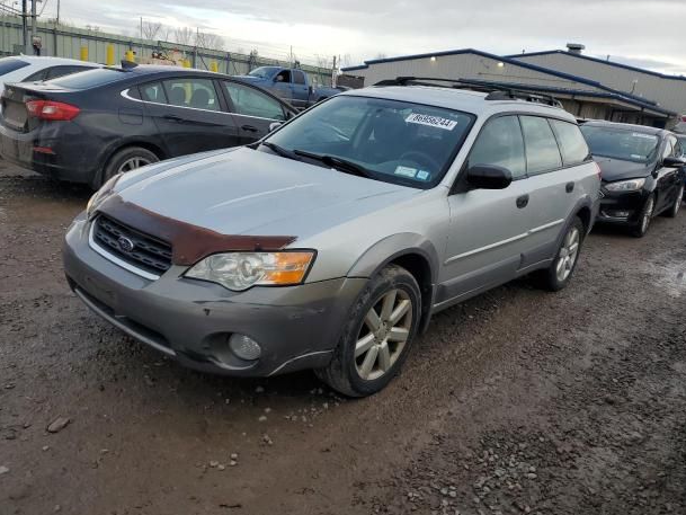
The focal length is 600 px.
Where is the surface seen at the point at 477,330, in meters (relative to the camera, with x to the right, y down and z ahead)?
(1.03, 0.56, 4.60)

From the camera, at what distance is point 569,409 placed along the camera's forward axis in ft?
11.8

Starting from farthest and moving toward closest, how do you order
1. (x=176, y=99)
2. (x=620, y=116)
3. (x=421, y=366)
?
(x=620, y=116)
(x=176, y=99)
(x=421, y=366)

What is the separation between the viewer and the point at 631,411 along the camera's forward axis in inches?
144

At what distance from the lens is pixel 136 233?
3.03 meters

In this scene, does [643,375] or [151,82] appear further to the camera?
[151,82]

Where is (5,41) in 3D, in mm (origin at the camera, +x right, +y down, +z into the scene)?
(-14164, -9065, 24950)

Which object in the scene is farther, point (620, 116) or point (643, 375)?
point (620, 116)

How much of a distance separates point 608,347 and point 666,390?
2.12ft

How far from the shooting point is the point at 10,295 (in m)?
4.22

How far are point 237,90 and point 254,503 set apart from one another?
5.95m

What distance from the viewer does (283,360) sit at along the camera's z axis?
9.38 feet

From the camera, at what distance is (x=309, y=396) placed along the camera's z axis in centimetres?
338

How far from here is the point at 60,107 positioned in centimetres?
601

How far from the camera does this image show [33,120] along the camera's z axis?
607 cm

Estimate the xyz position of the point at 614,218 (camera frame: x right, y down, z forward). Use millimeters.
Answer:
(3892, -566, 8600)

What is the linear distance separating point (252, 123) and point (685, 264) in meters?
5.76

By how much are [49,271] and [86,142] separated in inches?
74.2

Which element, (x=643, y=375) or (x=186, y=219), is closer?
(x=186, y=219)

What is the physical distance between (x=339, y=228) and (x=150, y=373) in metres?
1.42

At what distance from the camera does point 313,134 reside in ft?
14.2

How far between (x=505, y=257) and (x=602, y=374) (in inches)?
40.6

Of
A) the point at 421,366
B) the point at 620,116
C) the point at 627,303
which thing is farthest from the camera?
the point at 620,116
